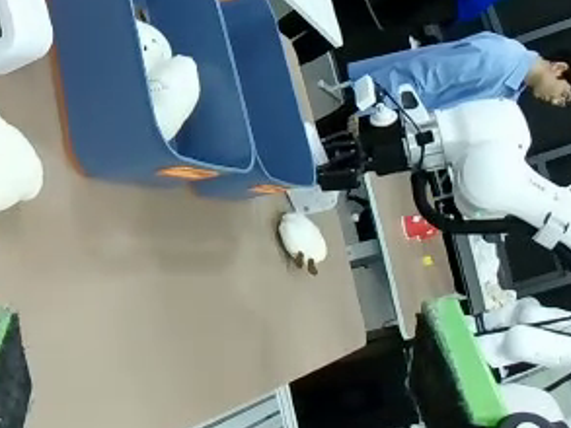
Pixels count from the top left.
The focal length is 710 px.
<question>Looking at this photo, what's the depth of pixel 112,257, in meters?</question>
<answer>Looks like 0.611 meters.</answer>
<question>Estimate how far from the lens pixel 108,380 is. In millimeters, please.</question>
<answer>560 millimeters, roughly.</answer>
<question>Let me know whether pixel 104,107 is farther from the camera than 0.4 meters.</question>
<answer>Yes.</answer>
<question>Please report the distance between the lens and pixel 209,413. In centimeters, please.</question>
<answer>I'd estimate 69.7 centimeters.</answer>
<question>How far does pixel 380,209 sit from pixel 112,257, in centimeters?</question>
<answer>Straight line: 166.4 centimeters.</answer>
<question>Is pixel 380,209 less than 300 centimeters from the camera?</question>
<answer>Yes.</answer>
